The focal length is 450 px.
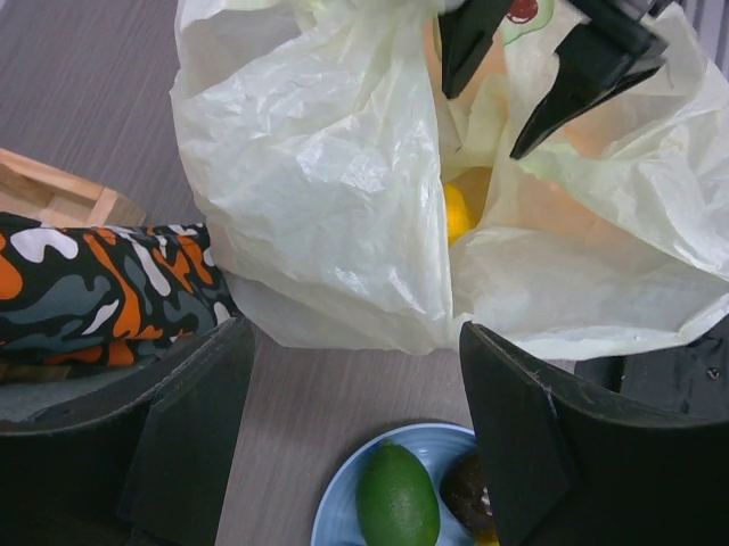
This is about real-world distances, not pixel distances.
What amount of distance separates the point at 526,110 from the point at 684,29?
0.10 meters

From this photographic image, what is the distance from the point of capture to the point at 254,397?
40.2cm

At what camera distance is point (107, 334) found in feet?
0.81

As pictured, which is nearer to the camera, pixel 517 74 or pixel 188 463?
pixel 188 463

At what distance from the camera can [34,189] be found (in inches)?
16.48

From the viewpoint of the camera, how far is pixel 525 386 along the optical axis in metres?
0.09

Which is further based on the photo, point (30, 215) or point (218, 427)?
point (30, 215)

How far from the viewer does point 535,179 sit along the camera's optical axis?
0.32 m

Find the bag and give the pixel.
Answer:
(330, 182)

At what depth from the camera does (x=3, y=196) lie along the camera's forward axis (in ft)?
1.43

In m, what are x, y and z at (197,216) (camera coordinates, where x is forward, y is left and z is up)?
(0.445, 0.168, 0.059)

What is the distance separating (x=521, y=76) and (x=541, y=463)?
287mm

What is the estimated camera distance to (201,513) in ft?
0.33

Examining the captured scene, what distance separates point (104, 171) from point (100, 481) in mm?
478

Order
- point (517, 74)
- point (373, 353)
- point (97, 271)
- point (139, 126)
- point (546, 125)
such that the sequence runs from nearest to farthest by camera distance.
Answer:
point (546, 125), point (97, 271), point (517, 74), point (373, 353), point (139, 126)

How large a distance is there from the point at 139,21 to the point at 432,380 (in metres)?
0.51

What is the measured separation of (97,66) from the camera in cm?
48.8

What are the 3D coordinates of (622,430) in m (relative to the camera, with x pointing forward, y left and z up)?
(0.058, -0.034, -0.020)
